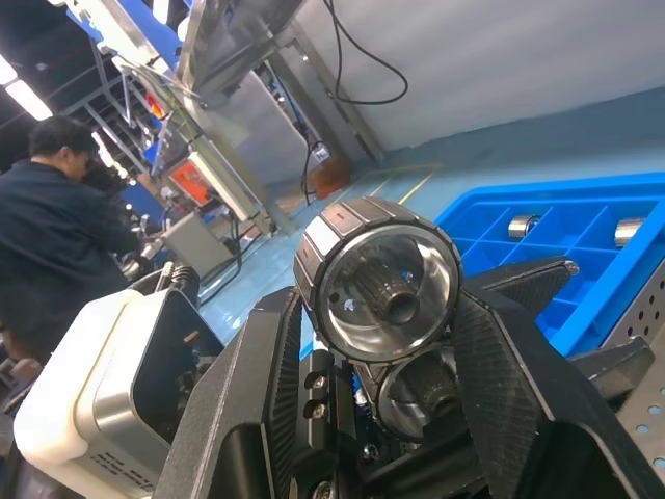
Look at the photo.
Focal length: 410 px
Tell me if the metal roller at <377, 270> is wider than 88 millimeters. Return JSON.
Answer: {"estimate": false}
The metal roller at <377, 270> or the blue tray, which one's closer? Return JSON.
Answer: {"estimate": "metal roller"}
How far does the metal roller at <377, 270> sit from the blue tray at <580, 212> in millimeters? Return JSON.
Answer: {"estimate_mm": 353}
